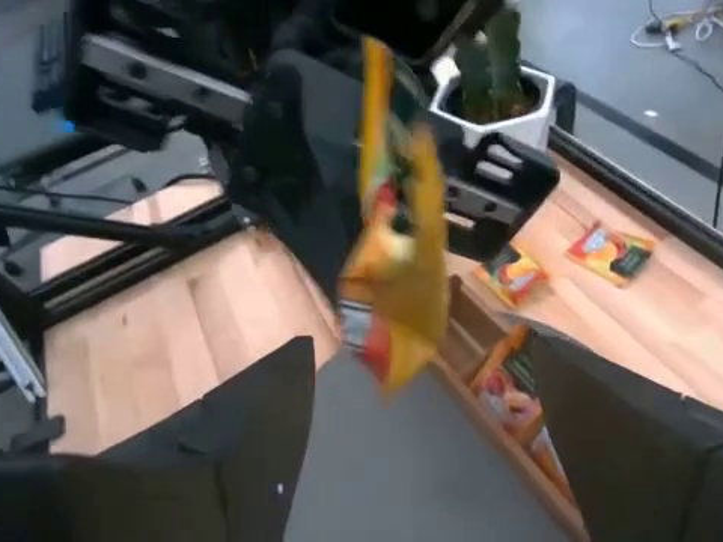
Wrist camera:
1. does the spot at [279, 185] exceed 9 inches in distance from the camera
(Y/N)
N
2. In terms of distance from the camera, by what margin does the spot at [291, 271] exceed the spot at [427, 235] in inches?
20.7 inches
3. Tell me if the spot at [508, 231] is farther away than the spot at [47, 301]. (Y/N)
N
4. Estimate the distance between the camera and the spot at [696, 225]. Measure in inches.
20.5 inches
5. How far is the spot at [151, 324] from where the picture was taken in inches?
24.9 inches
6. How long would a straight line from the spot at [291, 271] to the spot at [508, 231] be in inches?
17.5 inches
